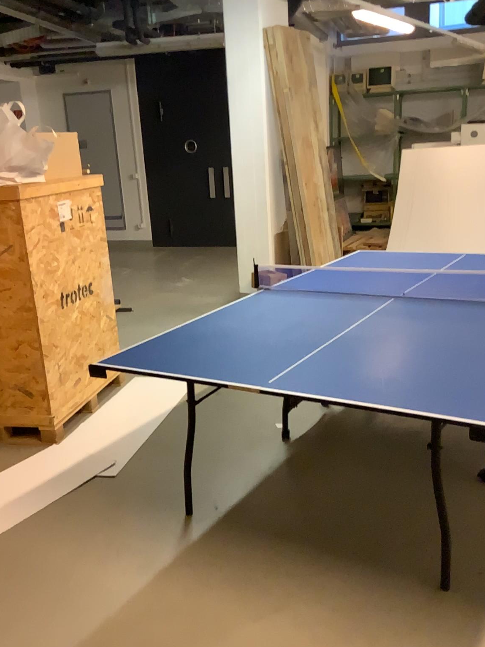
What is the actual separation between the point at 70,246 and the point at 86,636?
2.27m

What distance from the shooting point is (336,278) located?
11.9 ft

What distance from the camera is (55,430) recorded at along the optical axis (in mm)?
3757

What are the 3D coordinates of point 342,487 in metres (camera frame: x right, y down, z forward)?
(0.46, 0.74, 3.02)

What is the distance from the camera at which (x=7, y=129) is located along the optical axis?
3390mm

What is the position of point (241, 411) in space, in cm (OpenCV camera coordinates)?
(0, 52, 397)

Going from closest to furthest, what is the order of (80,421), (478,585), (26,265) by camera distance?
(478,585)
(26,265)
(80,421)

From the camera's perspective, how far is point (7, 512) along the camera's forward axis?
2.96m

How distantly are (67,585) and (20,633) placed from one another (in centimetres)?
26

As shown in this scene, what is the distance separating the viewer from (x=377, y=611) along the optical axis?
7.29ft

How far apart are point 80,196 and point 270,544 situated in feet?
7.50

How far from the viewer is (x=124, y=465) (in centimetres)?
339

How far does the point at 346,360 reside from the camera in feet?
7.85

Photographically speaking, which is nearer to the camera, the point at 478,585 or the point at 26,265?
the point at 478,585

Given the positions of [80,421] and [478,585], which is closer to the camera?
[478,585]

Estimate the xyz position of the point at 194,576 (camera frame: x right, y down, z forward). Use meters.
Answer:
(-0.18, 0.93, 2.47)

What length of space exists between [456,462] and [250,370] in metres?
1.38

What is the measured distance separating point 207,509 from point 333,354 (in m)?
0.96

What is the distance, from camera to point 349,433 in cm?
357

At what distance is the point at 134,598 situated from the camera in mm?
2356

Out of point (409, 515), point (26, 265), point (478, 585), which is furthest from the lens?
point (26, 265)

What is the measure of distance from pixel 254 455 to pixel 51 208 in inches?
67.0

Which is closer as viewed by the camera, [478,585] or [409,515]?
[478,585]
